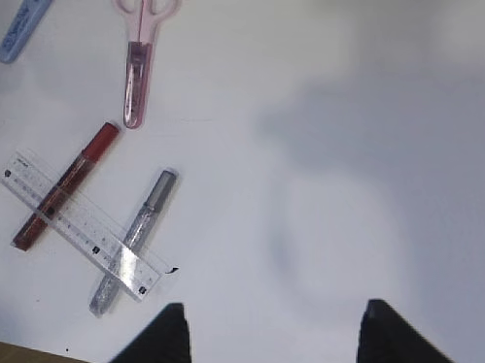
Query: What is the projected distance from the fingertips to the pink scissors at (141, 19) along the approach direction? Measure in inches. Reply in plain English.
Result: The approach depth from the fingertips to the pink scissors at (141, 19) is about 12.6 in.
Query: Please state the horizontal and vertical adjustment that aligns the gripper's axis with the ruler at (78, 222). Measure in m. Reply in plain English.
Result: To center the ruler at (78, 222) on the tool axis, the gripper moves 0.152 m to the left and 0.094 m down.
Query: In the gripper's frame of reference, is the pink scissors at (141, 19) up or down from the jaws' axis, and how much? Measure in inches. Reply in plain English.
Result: In the tool frame, the vertical correction needed to align with the pink scissors at (141, 19) is 2.2 in up.
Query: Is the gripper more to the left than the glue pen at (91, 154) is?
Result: no
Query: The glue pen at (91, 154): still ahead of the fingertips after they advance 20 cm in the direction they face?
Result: yes
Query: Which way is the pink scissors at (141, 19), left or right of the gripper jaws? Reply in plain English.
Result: For alignment with the pink scissors at (141, 19), the direction of travel is left.
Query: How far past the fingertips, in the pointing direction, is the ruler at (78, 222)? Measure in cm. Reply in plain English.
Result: Counting only the direction the gripper points, the ruler at (78, 222) is ahead of the jaw tips by 25.7 cm.
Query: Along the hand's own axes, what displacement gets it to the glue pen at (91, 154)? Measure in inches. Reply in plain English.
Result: The fingertips will meet the glue pen at (91, 154) after a gripper-frame move of 5.5 in to the left, 1.7 in down and 10.8 in forward.
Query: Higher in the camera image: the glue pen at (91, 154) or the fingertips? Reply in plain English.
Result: The glue pen at (91, 154) is higher in the camera image.
